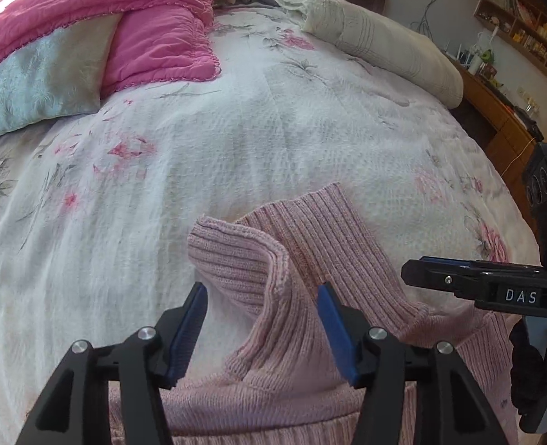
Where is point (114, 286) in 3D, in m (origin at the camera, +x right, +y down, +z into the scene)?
(-0.118, 0.047, 0.145)

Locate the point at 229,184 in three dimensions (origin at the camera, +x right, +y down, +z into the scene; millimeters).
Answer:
(-37, -32, 198)

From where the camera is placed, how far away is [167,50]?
24.8 cm

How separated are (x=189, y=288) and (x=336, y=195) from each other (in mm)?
144

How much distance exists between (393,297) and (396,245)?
0.05m

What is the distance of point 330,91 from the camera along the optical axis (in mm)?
327

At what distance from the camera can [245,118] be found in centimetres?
22.7

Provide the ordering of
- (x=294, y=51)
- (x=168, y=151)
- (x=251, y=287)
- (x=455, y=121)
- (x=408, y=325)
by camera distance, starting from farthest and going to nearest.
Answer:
1. (x=455, y=121)
2. (x=294, y=51)
3. (x=168, y=151)
4. (x=408, y=325)
5. (x=251, y=287)

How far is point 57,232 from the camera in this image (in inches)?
5.93

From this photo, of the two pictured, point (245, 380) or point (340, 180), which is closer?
point (245, 380)

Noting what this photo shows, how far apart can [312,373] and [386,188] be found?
0.631 ft

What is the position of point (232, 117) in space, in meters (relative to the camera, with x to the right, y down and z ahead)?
(-0.040, -0.106, 0.224)

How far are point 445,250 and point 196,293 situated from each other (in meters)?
0.25

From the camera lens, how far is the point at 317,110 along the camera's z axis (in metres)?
0.27

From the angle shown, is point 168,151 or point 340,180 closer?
point 168,151

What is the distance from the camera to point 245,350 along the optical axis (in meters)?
0.12

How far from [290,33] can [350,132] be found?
15.22 inches

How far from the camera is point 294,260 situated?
170 millimetres

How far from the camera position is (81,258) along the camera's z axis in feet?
0.48

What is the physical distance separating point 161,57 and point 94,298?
0.30m

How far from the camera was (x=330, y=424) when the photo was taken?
4.36 inches

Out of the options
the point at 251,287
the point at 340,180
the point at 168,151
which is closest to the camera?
the point at 251,287
